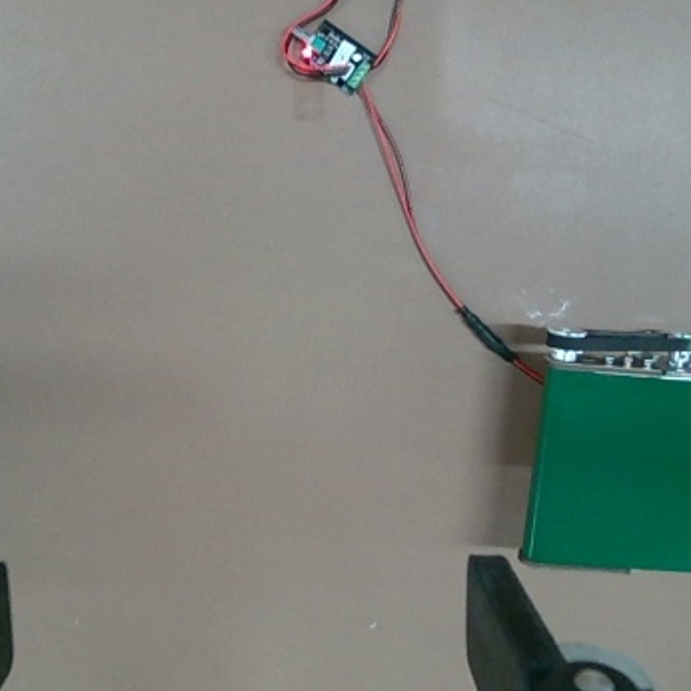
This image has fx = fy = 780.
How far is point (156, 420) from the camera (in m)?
0.63
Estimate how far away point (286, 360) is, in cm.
62.2
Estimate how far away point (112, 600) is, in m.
0.65
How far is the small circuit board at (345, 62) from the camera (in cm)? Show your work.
Actual size ~ 5.1 cm
Edges: (310, 37), (364, 77)
Size in pixels = sqrt((364 - 310)**2 + (77 - 37)**2) = 67 px
Distance from the camera = focal length * actual size / size in pixels = 780 * 5.1 / 67 = 59.4 cm
